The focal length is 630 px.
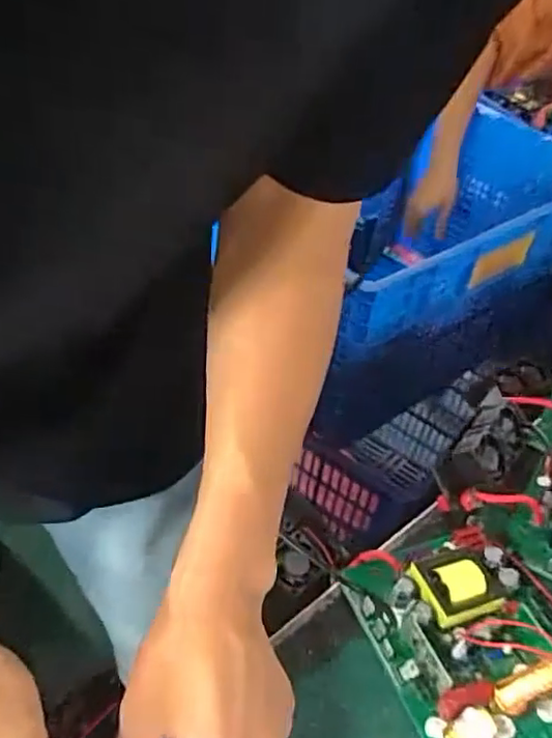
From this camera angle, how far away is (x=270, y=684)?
306 mm

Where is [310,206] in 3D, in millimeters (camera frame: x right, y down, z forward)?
(19, -81, 363)

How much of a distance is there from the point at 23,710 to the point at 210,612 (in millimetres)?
95

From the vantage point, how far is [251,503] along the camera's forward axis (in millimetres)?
330

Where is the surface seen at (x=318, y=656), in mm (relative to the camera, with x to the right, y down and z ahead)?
(28, 197, 396)

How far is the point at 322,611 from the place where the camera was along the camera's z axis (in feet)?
1.391

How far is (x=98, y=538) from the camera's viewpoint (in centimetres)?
53.6

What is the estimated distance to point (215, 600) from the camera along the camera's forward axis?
309 mm

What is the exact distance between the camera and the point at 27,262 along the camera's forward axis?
0.399 meters

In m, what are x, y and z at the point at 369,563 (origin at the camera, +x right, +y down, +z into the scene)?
(0.071, 0.154, 0.461)

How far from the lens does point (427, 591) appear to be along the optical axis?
40.8cm

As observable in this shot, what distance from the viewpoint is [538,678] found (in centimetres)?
34.6

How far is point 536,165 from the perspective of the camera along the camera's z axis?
3.768 ft
